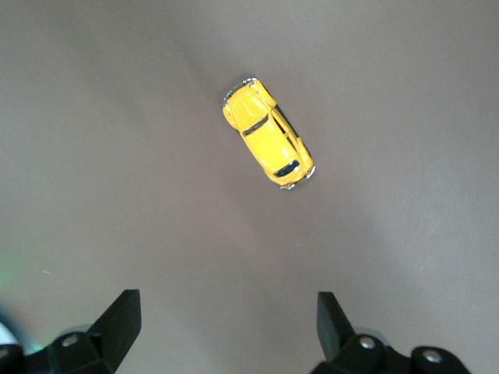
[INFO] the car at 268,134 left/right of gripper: right
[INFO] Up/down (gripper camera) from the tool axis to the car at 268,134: up
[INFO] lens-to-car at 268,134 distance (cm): 27.4
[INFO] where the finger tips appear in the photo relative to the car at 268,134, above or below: below
